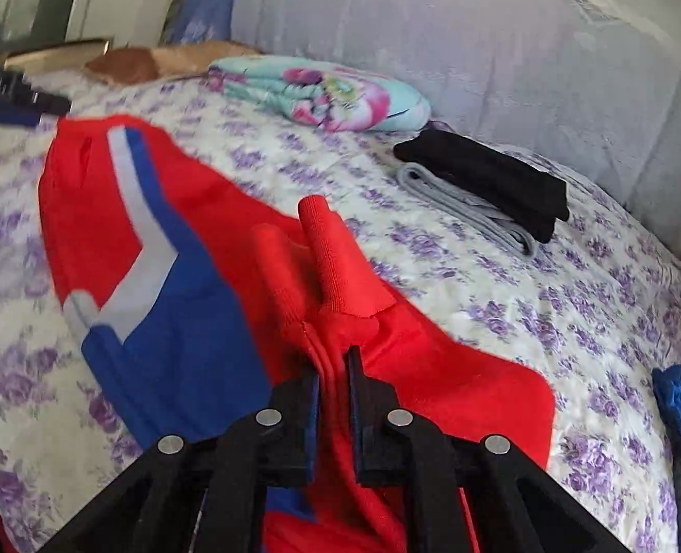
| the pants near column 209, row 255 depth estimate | 19.5 cm |
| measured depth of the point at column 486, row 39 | 59.7 cm |
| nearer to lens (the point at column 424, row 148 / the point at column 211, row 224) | The point at column 211, row 224 |
